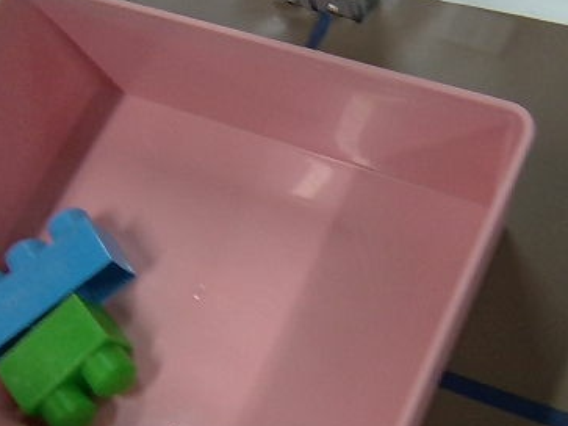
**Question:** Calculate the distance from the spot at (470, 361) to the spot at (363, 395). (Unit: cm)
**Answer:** They're about 6.0 cm apart.

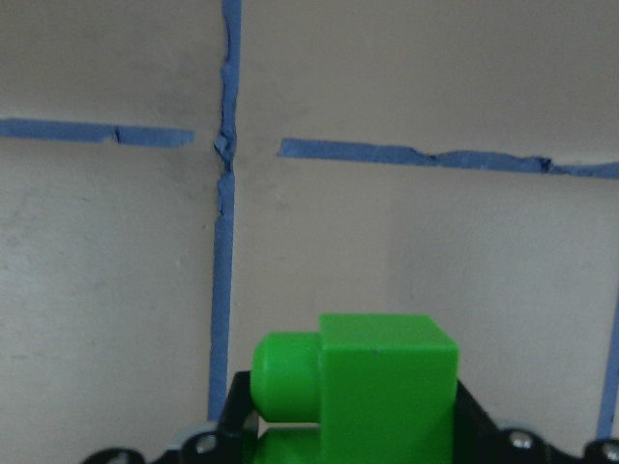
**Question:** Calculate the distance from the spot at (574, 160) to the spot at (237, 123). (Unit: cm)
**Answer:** They're about 20.8 cm apart.

